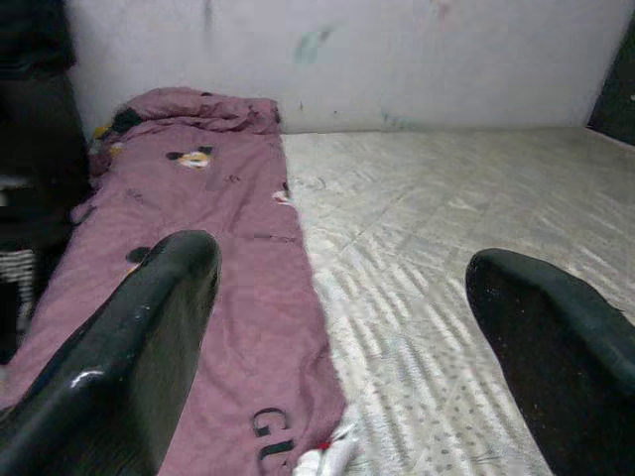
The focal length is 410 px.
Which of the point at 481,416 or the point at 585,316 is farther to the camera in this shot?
the point at 481,416

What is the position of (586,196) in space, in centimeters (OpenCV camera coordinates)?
(70.3, -10.4, 103.1)

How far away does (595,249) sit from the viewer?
0.807 m

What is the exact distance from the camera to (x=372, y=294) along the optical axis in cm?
66.4

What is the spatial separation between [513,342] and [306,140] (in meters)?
1.234

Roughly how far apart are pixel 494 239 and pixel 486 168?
420 mm

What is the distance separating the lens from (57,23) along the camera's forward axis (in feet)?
2.848

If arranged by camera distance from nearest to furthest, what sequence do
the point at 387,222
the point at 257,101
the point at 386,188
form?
the point at 387,222 < the point at 386,188 < the point at 257,101

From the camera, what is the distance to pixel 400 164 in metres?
1.144

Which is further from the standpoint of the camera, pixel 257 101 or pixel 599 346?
pixel 257 101

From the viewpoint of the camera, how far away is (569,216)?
92.5 centimetres

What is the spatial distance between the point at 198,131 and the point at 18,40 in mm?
440

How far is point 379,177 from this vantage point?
106.0 centimetres

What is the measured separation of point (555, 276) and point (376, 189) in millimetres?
932

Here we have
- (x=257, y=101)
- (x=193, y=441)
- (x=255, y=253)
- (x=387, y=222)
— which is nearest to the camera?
(x=193, y=441)

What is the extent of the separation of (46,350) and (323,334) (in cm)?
36.3

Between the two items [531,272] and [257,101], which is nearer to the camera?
[531,272]

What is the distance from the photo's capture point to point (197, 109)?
1154 mm

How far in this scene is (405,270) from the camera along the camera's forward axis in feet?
2.369

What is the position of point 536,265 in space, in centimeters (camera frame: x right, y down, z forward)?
(4.6, 0.6, 8.2)

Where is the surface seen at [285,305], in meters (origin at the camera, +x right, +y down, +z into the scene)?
(-0.048, 0.103, 0.598)

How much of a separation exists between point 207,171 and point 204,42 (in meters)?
0.446

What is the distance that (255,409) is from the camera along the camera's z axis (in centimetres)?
45.7
